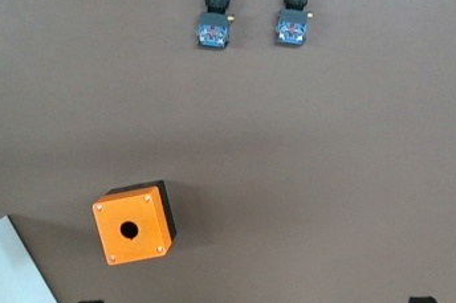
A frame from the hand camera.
The physical width of the orange box at pixel (134,218) comes out to 8.5 cm.
The camera depth at the orange box at pixel (134,218) is 60.0 cm.
